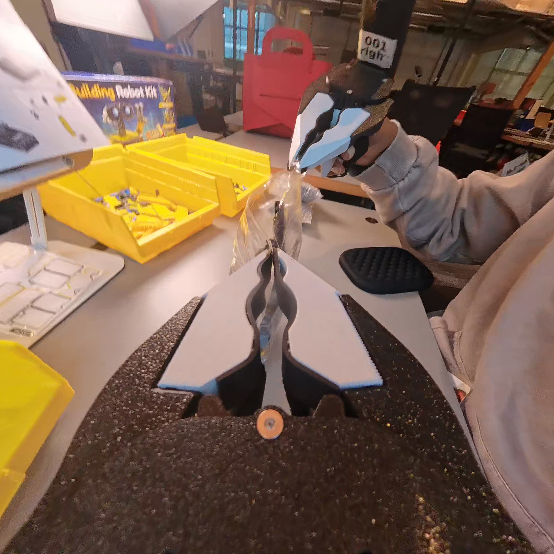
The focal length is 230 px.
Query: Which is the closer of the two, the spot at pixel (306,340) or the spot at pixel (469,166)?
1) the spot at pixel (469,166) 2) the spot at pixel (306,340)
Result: 2
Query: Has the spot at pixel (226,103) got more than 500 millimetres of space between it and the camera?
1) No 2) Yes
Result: 2
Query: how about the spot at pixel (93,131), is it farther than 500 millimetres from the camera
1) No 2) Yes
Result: 1
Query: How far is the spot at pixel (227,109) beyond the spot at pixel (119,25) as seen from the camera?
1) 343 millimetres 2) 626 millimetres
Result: 2
